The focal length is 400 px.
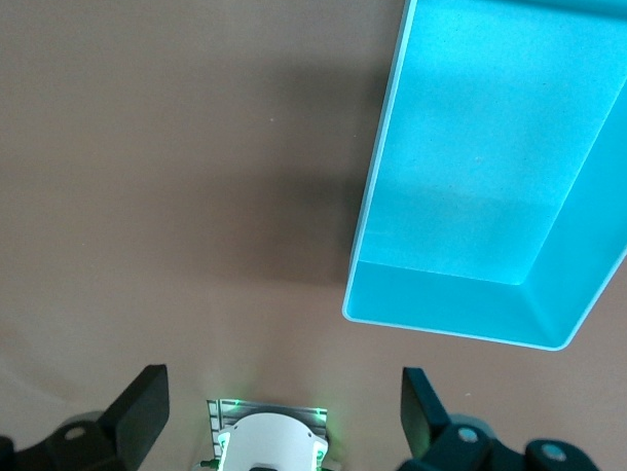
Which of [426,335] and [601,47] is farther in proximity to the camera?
[426,335]

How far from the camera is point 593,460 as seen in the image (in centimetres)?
66.6

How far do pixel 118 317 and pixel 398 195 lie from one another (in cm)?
42.8

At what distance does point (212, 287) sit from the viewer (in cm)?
53.3

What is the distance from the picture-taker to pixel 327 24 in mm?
367

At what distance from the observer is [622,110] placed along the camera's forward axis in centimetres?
37.1

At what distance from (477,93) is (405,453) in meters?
0.602

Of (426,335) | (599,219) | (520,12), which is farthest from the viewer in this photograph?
(426,335)

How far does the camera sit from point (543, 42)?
1.184 feet

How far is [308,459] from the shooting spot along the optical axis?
632mm

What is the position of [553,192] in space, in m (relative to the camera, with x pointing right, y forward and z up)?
(0.264, 0.432, 0.047)

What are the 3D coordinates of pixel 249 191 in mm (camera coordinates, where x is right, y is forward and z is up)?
(-74, 459, 50)

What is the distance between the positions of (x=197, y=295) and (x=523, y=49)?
0.470m

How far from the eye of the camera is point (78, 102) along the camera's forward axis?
16.51 inches

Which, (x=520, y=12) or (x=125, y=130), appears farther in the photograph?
(x=125, y=130)

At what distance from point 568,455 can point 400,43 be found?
0.287 m

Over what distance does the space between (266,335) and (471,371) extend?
304 millimetres

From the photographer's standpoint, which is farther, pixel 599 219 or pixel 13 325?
pixel 13 325

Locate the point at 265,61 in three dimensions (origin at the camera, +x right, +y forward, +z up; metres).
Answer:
(-0.047, 0.387, 0.171)

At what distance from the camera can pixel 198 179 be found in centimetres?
45.5

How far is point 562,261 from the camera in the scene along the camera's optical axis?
42.5 centimetres

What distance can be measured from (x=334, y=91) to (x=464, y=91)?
0.127 meters

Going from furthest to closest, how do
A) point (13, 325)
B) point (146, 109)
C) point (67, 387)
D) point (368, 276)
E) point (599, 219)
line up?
point (67, 387) → point (13, 325) → point (368, 276) → point (146, 109) → point (599, 219)
